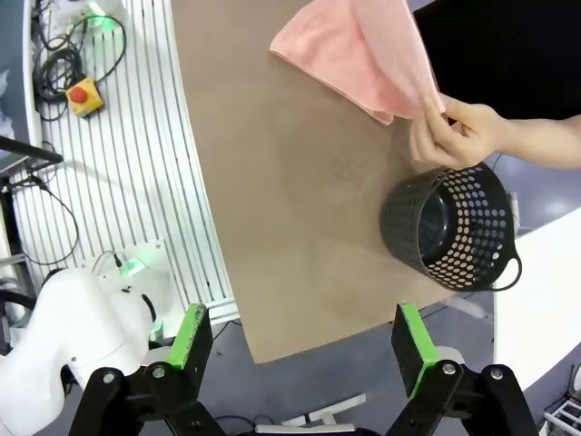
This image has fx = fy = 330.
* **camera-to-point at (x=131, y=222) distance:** 738mm.
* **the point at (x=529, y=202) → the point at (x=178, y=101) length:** 2360mm.
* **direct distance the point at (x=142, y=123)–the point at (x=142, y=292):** 410mm.
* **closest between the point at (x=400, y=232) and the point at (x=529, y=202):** The point at (x=400, y=232).
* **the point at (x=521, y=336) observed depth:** 846mm.
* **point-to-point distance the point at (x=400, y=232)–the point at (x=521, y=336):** 708mm.
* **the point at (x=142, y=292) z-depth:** 598mm.
